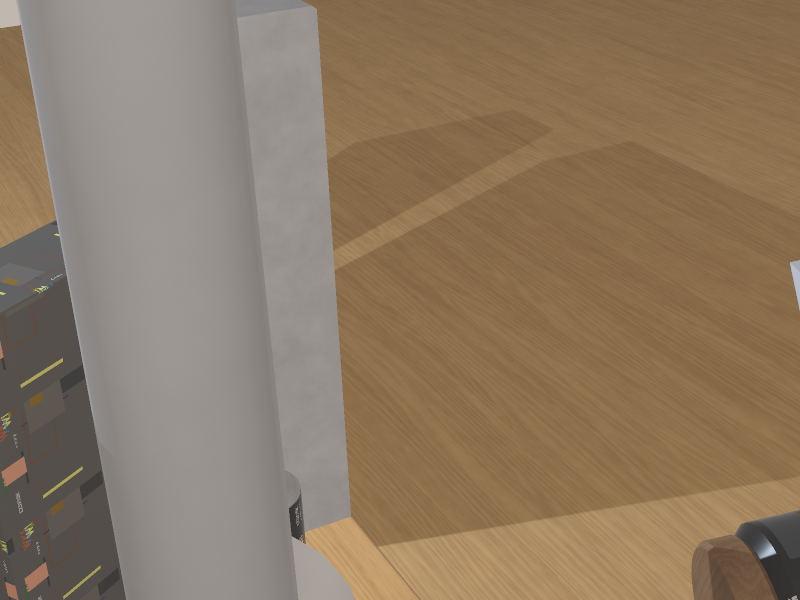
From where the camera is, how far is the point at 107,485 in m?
0.555

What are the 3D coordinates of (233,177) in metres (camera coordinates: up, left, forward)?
(0.048, 0.066, 0.494)

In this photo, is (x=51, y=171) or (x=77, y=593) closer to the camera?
(x=51, y=171)

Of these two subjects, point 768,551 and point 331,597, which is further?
point 331,597

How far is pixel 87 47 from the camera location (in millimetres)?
449

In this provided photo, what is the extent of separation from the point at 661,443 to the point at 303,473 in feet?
2.145

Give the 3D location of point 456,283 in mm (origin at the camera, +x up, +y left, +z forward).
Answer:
(36, -122, 2712)

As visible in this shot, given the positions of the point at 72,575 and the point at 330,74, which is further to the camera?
the point at 330,74

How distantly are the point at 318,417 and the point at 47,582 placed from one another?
116.3 centimetres

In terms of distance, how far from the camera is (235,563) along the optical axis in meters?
0.558

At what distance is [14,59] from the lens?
4.459m

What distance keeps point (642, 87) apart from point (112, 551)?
11.230 ft

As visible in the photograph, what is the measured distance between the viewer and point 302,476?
1841 millimetres

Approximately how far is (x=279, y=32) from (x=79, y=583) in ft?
3.294

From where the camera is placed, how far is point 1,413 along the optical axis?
0.599 m

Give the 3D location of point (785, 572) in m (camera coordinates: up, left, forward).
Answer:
(-0.099, -0.140, 0.455)

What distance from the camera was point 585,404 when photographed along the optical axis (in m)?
2.252

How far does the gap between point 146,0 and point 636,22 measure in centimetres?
435.2

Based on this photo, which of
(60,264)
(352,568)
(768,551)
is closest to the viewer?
(768,551)

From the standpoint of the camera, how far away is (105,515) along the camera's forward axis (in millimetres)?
683

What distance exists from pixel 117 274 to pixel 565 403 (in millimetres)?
1824

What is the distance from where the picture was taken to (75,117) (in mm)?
464

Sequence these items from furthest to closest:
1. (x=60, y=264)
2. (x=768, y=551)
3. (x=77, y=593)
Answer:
1. (x=77, y=593)
2. (x=60, y=264)
3. (x=768, y=551)
